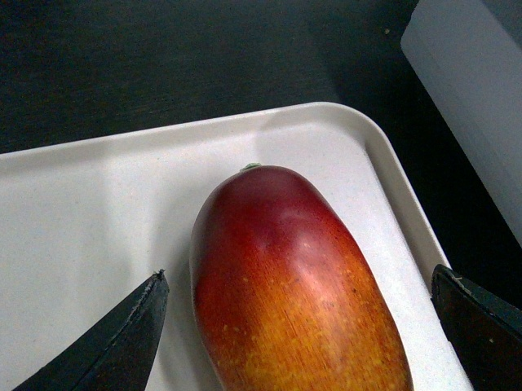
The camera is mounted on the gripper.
### What's the straight-line gap from fingertip to the dark red mango at pixel 294,285?
1.2 centimetres.

### Which way is the beige tray at pixel 98,204, left or right of the gripper jaws?
Left.

### How far must the jaws travel forward to reach the level of the beige tray at pixel 98,204?
6.3 centimetres.

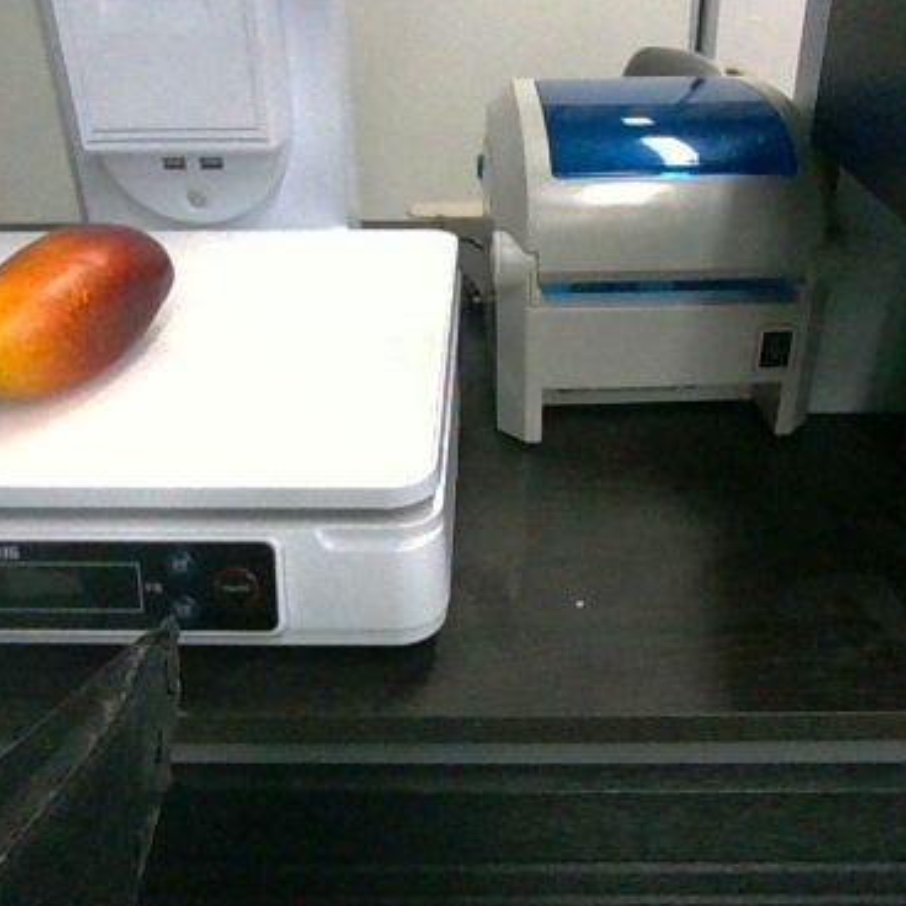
### What's the straight-line gap from fingertip to the mango at pixel 45,311?
35.1 centimetres.

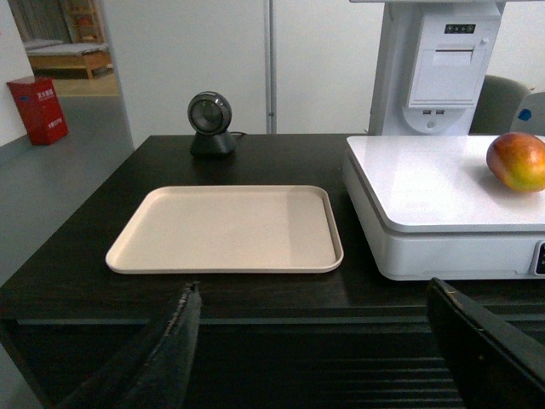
### What's the straight-line gap from fingertip to the mango at pixel 516,161?
39.9 centimetres.

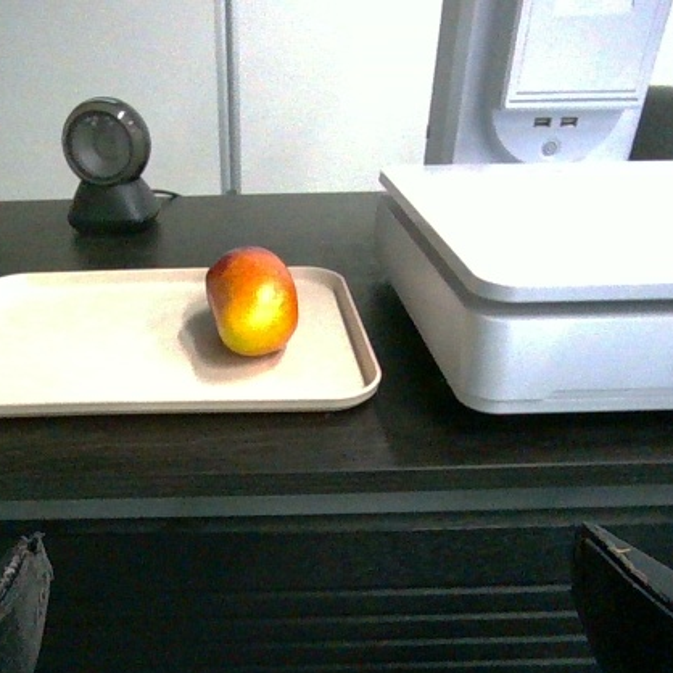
### What's the straight-line gap from fingertip to the beige tray at pixel 41,346?
40.3 centimetres.

